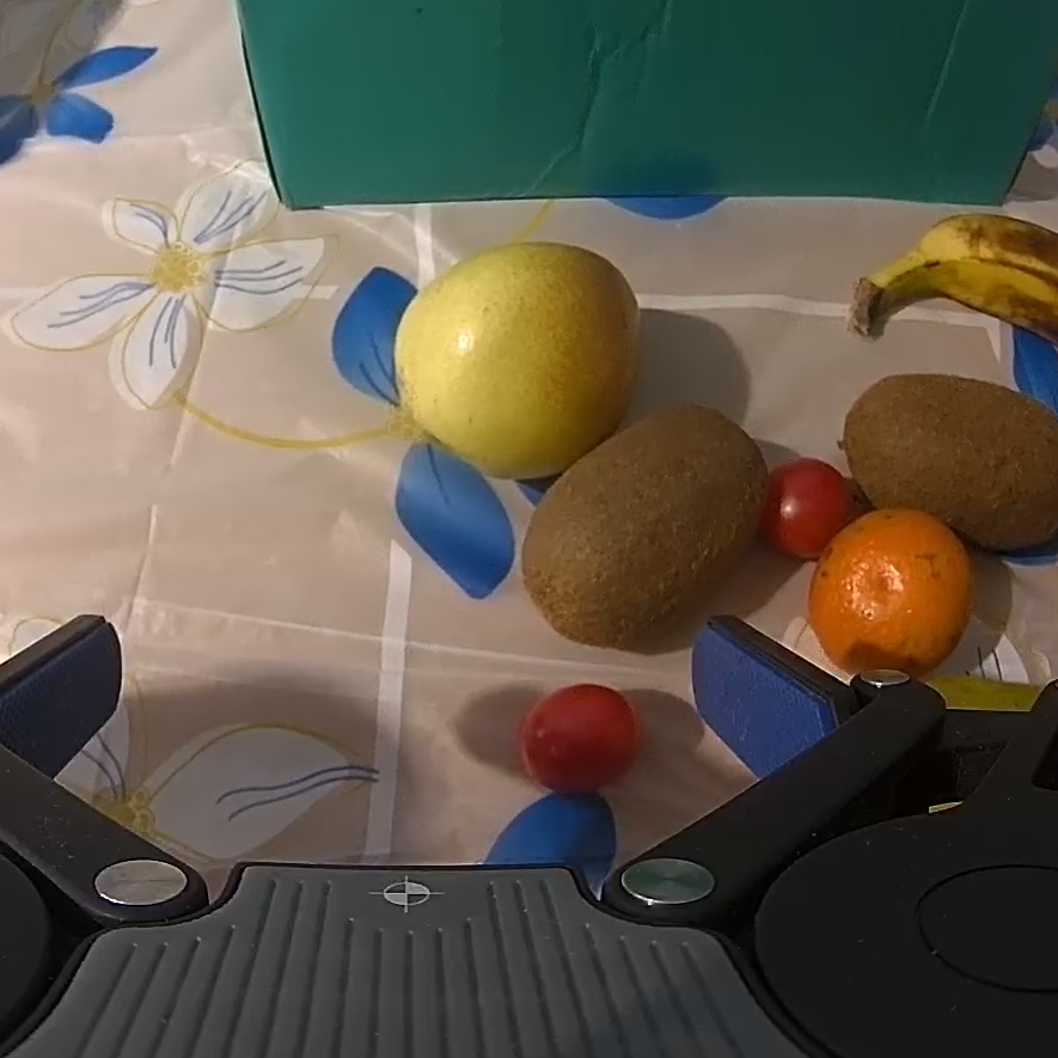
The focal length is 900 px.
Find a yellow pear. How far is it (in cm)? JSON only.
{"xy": [518, 360], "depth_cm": 20.4}
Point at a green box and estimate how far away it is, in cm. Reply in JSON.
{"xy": [641, 61], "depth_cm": 25.3}
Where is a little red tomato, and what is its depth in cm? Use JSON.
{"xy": [578, 737], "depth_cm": 18.3}
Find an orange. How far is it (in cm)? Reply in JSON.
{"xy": [894, 589], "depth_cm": 17.7}
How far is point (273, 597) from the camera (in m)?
0.227
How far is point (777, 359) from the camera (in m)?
0.257
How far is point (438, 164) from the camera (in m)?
0.290
